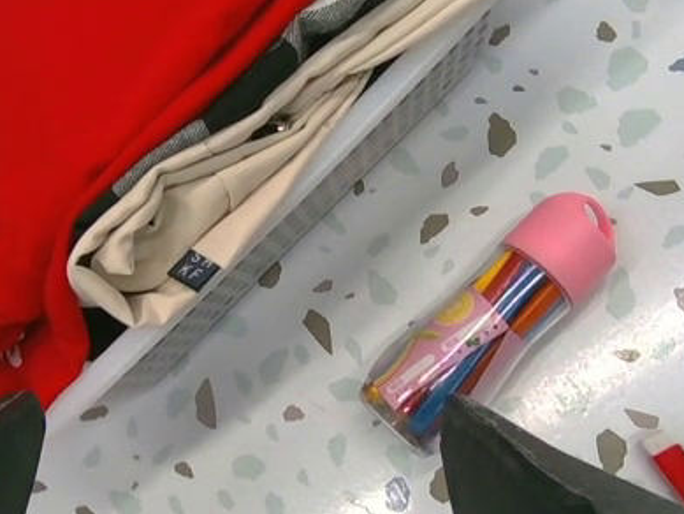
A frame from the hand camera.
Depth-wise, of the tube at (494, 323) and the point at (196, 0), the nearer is the point at (196, 0).
